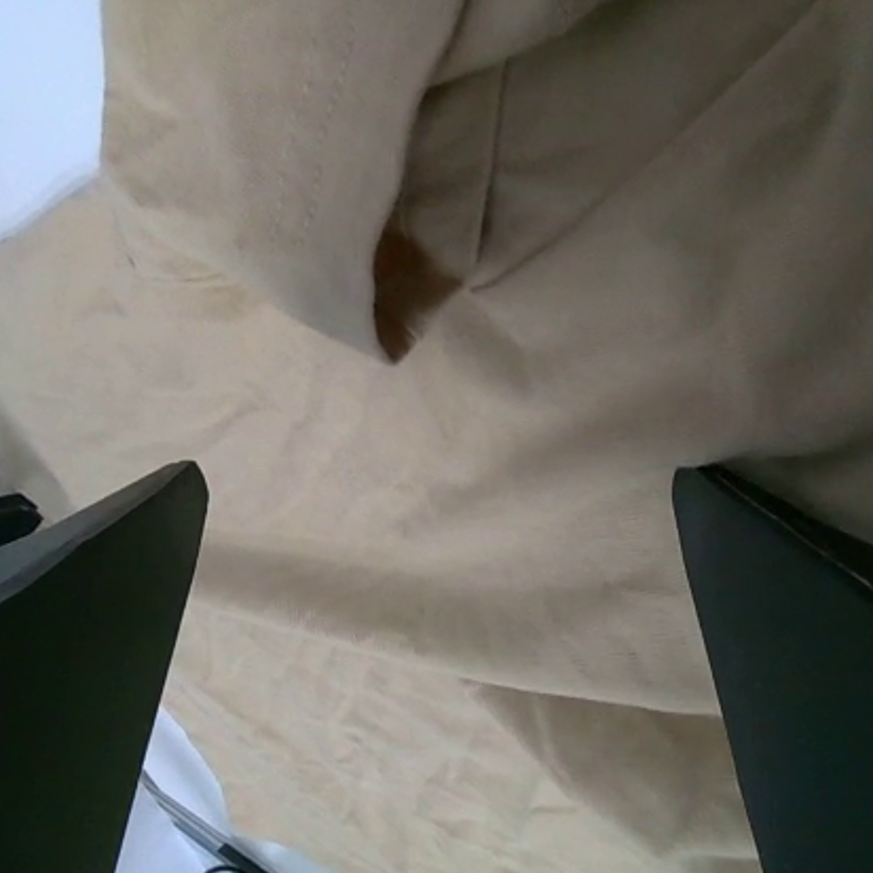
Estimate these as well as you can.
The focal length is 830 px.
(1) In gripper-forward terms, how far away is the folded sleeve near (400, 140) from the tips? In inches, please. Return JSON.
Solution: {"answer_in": 1.0}
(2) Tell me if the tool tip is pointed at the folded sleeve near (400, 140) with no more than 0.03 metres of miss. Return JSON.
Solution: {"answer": false}
